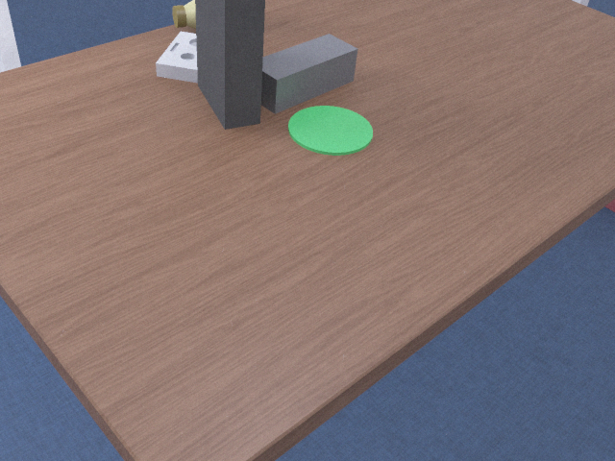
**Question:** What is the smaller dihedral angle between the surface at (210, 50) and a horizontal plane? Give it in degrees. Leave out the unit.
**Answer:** 90

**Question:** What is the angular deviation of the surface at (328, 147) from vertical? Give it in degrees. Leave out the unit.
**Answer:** 88

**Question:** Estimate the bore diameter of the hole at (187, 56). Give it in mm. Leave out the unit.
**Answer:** 19

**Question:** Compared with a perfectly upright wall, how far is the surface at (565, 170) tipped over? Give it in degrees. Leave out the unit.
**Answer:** 90

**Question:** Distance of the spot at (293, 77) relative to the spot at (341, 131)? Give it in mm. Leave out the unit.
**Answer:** 90

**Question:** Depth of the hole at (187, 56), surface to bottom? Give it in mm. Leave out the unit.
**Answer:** 8

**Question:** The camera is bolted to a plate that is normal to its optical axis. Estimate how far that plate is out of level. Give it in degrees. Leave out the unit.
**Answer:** 49

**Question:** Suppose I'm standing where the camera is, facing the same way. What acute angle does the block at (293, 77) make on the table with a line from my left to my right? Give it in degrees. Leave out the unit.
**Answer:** 44

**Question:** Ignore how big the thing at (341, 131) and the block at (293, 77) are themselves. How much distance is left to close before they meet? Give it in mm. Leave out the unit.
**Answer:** 17

